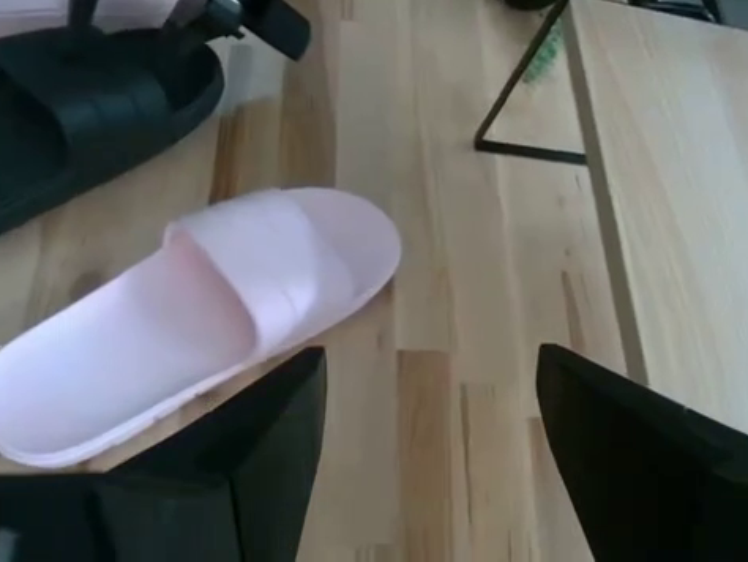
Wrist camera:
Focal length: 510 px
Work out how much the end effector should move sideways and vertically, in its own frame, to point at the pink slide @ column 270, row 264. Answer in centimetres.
Left: 7.7 centimetres / down: 3.6 centimetres.
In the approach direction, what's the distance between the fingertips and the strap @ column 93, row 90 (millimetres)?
Roughly 221 millimetres.
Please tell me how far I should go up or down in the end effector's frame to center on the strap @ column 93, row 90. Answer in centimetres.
Up: 5.5 centimetres.
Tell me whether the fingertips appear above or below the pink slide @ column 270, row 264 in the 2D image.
Below.
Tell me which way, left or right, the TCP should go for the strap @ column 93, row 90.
Left.
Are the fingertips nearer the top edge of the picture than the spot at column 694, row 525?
Yes.
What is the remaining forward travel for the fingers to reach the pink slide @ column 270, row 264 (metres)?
Roughly 0.172 metres.
